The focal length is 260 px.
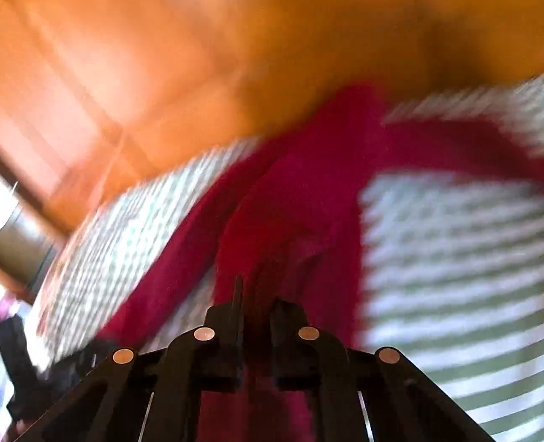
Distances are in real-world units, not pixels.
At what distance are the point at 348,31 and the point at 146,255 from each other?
58.6 centimetres

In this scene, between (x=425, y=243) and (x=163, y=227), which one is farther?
(x=163, y=227)

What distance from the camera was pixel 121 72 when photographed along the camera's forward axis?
0.464m

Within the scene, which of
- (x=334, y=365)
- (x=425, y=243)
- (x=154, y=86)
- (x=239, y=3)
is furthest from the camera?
(x=154, y=86)

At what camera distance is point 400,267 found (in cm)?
25.6

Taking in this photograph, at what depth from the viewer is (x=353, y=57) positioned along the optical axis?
0.412 m

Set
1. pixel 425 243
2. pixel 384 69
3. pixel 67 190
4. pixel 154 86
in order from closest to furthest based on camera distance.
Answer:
1. pixel 425 243
2. pixel 384 69
3. pixel 154 86
4. pixel 67 190

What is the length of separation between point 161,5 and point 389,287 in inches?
23.70

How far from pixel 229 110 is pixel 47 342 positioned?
75.3cm

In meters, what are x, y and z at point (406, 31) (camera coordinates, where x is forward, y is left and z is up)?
(0.343, -0.260, 0.351)

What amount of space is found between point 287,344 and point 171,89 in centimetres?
59.0

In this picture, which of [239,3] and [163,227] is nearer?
[239,3]

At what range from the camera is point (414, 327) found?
0.209m

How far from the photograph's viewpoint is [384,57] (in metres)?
0.397

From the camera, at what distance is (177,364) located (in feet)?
0.195

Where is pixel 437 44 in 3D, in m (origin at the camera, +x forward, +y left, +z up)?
(0.343, -0.330, 0.340)

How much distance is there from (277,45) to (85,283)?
2.281 ft

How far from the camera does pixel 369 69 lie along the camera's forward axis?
424 millimetres

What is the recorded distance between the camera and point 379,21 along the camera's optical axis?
13.48 inches

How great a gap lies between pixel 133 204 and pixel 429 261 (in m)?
0.722

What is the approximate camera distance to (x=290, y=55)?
42.8 cm

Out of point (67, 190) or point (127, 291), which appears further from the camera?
point (67, 190)

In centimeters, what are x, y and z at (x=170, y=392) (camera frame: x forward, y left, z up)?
(4.9, 2.3, -4.1)
